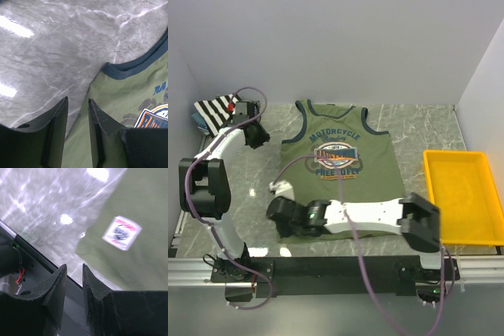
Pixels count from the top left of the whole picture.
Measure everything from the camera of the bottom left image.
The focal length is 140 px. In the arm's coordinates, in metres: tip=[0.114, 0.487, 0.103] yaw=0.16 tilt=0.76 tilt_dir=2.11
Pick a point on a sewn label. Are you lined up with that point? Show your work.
Sewn label: at (121, 233)
Going straight down, the gripper lands at: (94, 252)
Offset right in the picture ≈ 0.043 m
Offset up in the picture ≈ 0.034 m
Picture right, in the arm's axes = (cos(yaw), sin(yaw)) = (cos(0.16), sin(0.16)) = (0.987, 0.159)
Picture up, in the arm's axes = (-sin(yaw), cos(yaw)) = (-0.159, 0.987)
Move = offset right × picture right + offset up × picture up = 0.043 × (0.987, 0.159) + 0.034 × (-0.159, 0.987) = (0.037, 0.040) m
New position = tip + move = (0.114, 0.487) + (0.037, 0.040) = (0.151, 0.527) m
Length of the move = √(0.037² + 0.040²) = 0.054 m
Lined up (within 0.02 m)? 0.054 ≥ 0.02, so no
